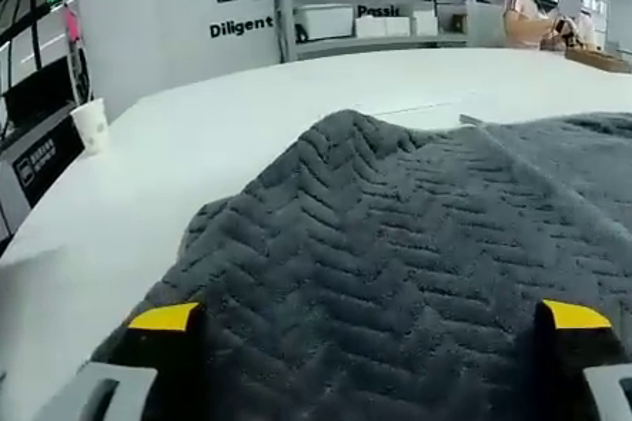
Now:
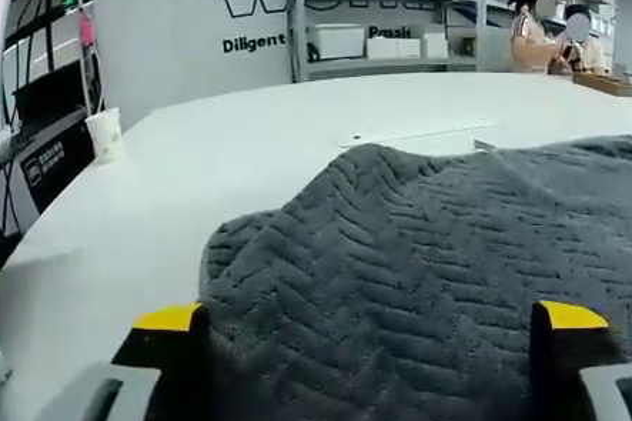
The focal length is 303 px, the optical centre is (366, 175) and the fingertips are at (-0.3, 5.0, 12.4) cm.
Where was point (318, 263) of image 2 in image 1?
[275, 242]
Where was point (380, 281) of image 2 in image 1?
[338, 266]
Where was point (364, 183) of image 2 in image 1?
[336, 156]
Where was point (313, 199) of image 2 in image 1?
[276, 176]
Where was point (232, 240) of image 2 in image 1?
[207, 222]
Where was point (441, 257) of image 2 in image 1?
[410, 241]
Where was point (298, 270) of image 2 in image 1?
[252, 251]
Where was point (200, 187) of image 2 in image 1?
[183, 171]
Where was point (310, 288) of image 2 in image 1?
[262, 270]
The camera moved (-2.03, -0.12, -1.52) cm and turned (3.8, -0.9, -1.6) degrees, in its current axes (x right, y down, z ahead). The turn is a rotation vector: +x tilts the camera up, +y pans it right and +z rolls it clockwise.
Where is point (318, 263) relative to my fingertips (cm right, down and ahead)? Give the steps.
Same point in image 1: (275, 242)
Lens distortion: small
With the camera's turn undone = (275, 242) rotated by (-3.8, 0.9, 1.6) degrees = (277, 260)
Disparity in x = 277 - 318 = -41 px
Pixels from centre = 277 - 366 = -89 px
Depth = (focal length * move right - pixels from centre * move ahead) / disparity = (303 * (-2.03) - (-89) * (-1.52)) / (-41) = (-615.09 - 135.28) / (-41) = -750.37 / (-41) = 18.3 cm
Right of the camera: about -3.0 cm
Down from the camera: about 5.5 cm
Offset = (right, down, depth) - fingertips = (-3.0, 5.5, 18.3) - (-0.3, 5.0, 12.4) = (-2.7, 0.5, 5.9) cm
Between the fingers? no
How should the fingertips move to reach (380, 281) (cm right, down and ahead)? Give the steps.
Same point in image 1: (338, 266)
Lens distortion: small
With the camera's turn undone = (338, 266) rotated by (-3.8, 0.9, 1.6) degrees = (339, 287)
Disparity in x = 339 - 380 = -41 px
Pixels from centre = 339 - 366 = -27 px
Depth = (focal length * move right - pixels from centre * move ahead) / disparity = (303 * (-2.03) - (-27) * (-1.52)) / (-41) = (-615.09 - 41.04) / (-41) = -656.13 / (-41) = 16.0 cm
Right of the camera: about 0.7 cm
Down from the camera: about 5.9 cm
Offset = (right, down, depth) - fingertips = (0.7, 5.9, 16.0) - (-0.3, 5.0, 12.4) = (1.0, 0.9, 3.6) cm
Between the fingers? no
